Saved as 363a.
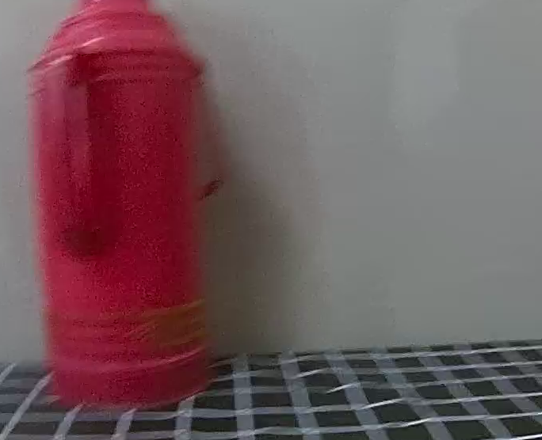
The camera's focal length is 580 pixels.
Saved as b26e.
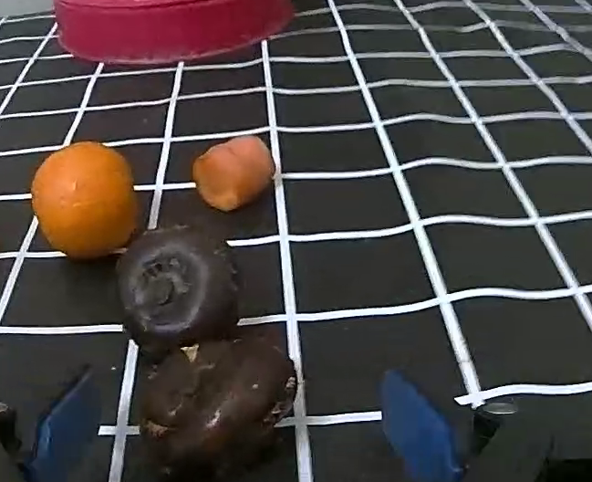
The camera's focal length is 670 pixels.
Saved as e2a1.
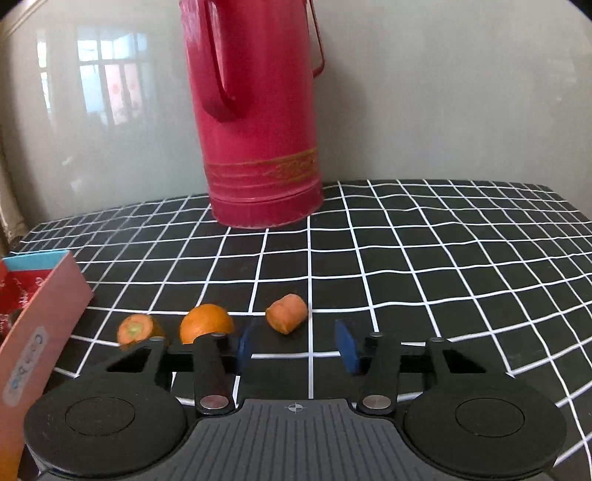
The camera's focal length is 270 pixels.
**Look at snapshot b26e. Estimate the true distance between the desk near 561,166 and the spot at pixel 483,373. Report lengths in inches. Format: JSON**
{"answer_in": 4.8}

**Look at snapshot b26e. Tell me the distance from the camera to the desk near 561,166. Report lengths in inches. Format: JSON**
{"answer_in": 10.4}

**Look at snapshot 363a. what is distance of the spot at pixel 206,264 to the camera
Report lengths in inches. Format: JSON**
{"answer_in": 23.3}

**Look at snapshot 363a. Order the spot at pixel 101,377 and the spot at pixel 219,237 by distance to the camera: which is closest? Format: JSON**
{"answer": "spot at pixel 101,377"}

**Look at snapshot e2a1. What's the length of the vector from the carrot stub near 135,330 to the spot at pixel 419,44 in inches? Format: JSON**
{"answer_in": 19.3}

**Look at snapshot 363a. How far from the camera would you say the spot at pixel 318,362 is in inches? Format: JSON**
{"answer_in": 21.7}

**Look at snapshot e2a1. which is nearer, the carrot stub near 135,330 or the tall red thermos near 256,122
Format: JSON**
{"answer": "carrot stub"}

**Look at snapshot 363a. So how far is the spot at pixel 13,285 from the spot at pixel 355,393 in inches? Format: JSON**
{"answer_in": 14.2}

